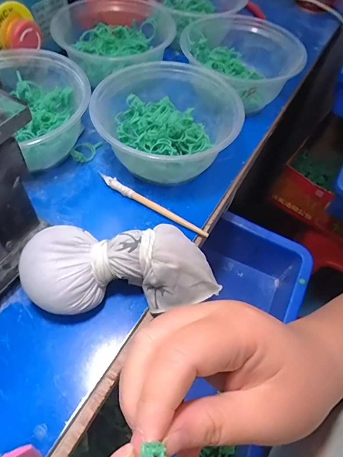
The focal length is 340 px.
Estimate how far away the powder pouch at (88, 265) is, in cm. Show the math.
Edge pixels: (19, 270), (211, 268)
Actual size parallel to the image plane ≈ 14.6 cm
Size in the image = √((211 − 19)² + (270 − 268)²) = 192 px
Distance from the camera = focal length × actual size / size in the image = 340 × 14.6 / 192 = 25.9 cm
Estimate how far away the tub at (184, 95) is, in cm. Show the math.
Edge pixels: (90, 118), (244, 118)
Actual size parallel to the image plane ≈ 15.2 cm
Size in the image = 244 − 90 = 154 px
Distance from the camera = focal length × actual size / size in the image = 340 × 15.2 / 154 = 33.6 cm
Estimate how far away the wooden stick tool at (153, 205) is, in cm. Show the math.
Edge pixels: (100, 175), (206, 238)
Actual size parallel to the image plane ≈ 11.4 cm
Size in the image = √((206 − 100)² + (238 − 175)²) = 123 px
Distance from the camera = focal length × actual size / size in the image = 340 × 11.4 / 123 = 31.5 cm
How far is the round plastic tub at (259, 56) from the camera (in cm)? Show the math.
Edge pixels: (190, 22), (272, 100)
Actual size parallel to the image plane ≈ 13.2 cm
Size in the image = √((272 − 190)² + (100 − 22)²) = 113 px
Distance from the camera = focal length × actual size / size in the image = 340 × 13.2 / 113 = 39.7 cm
